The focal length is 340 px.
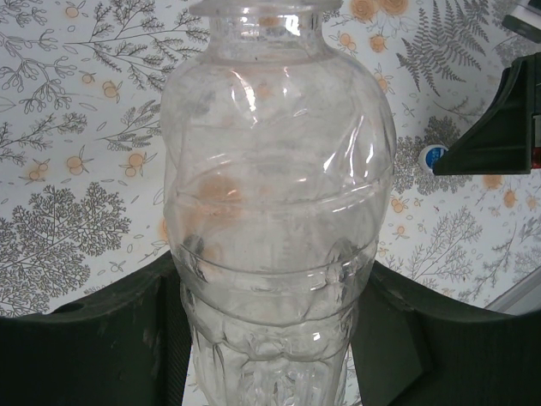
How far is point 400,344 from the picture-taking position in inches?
2.94

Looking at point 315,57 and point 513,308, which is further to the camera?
point 513,308

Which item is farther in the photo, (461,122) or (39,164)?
(461,122)

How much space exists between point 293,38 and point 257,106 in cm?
8.6

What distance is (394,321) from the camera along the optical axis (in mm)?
78

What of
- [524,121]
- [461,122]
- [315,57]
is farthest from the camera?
[461,122]

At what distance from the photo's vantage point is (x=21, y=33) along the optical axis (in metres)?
0.26

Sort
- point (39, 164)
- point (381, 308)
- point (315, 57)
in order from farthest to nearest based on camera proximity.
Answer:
point (315, 57) > point (39, 164) > point (381, 308)

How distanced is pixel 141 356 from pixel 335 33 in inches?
13.83

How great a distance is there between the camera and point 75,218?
0.27m

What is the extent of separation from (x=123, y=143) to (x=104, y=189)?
0.137 feet

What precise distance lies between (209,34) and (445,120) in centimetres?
27.5

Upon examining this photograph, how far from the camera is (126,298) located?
0.08 metres

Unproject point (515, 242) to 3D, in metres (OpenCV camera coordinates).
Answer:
(0.305, 0.049, 0.417)

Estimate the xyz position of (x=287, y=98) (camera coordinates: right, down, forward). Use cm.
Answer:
(1.8, -10.8, 34.6)

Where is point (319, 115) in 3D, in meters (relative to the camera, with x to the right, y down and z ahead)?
(0.051, -0.092, 0.352)

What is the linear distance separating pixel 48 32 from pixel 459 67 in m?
0.42

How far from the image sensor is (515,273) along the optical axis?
417 millimetres

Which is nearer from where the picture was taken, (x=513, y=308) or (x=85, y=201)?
(x=85, y=201)

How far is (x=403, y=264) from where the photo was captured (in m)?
0.37

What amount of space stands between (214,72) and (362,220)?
211mm

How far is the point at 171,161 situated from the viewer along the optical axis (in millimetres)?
295

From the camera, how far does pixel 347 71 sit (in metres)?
0.36
